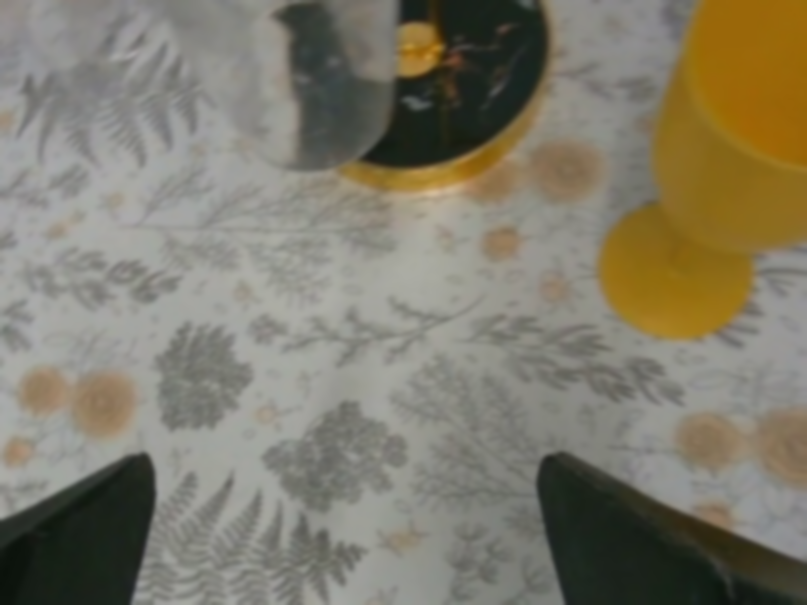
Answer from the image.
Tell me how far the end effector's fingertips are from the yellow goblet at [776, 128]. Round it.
about 8 inches

